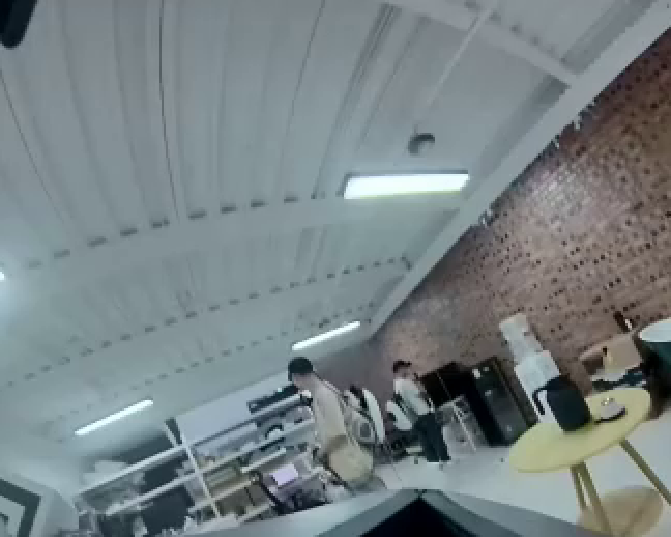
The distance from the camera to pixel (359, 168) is 2.63 meters.
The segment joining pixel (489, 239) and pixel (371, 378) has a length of 3.94 meters.
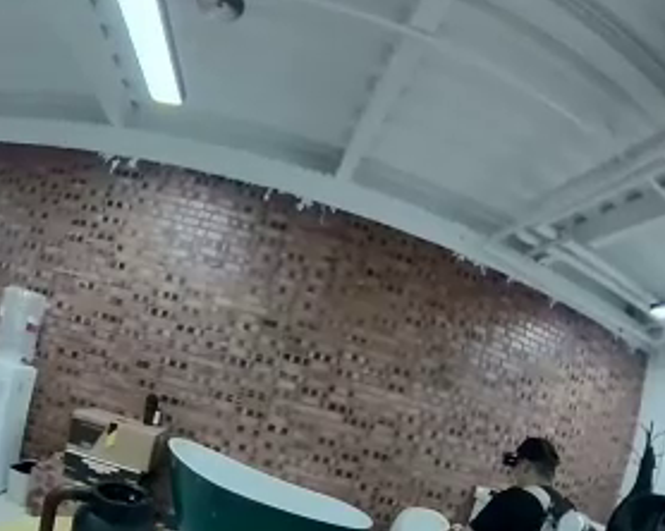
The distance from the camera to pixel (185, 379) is 2.02 meters.
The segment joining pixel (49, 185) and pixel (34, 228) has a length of 0.34 meters.
